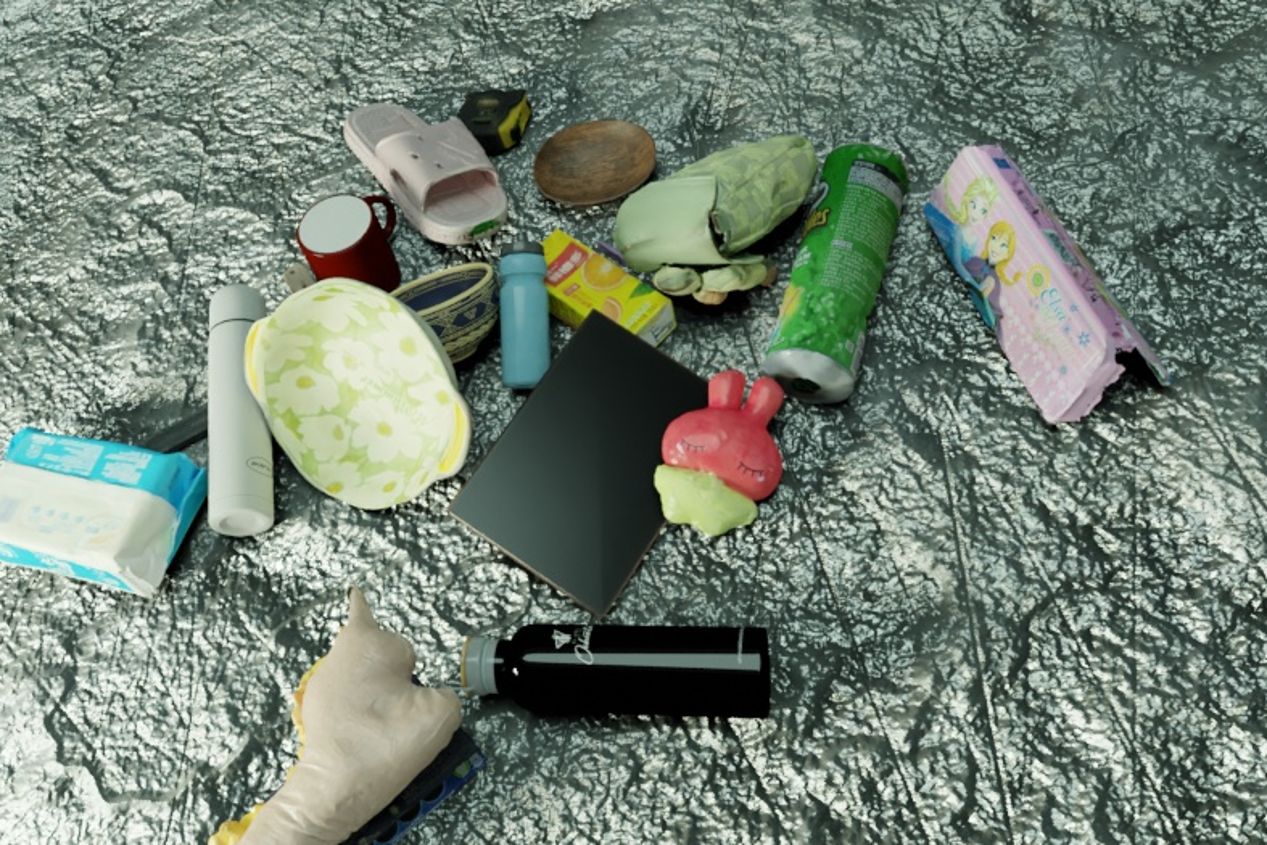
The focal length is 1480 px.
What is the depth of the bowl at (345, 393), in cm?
119.3
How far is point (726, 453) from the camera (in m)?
1.092
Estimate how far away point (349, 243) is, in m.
1.294
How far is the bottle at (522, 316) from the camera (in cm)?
122.6
